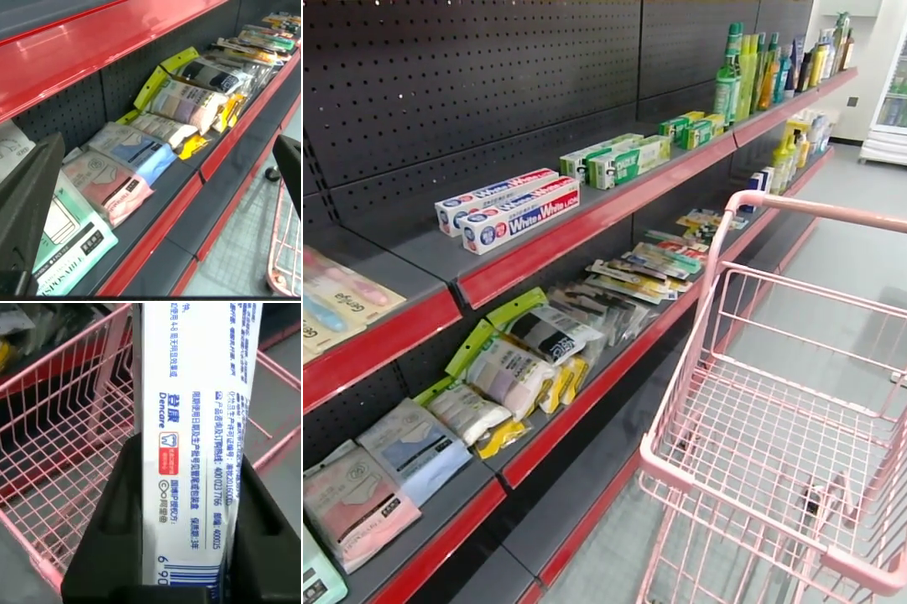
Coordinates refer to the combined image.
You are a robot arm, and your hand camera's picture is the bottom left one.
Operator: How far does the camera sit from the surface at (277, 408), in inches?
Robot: 62.3 in
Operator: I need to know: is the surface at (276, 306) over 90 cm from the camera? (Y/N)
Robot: Y
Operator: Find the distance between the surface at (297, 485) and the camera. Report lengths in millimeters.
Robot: 1307 mm
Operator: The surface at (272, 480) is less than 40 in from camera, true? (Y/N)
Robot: N
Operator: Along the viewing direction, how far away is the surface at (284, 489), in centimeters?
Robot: 128.7 cm
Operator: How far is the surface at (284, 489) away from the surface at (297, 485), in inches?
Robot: 2.9 in
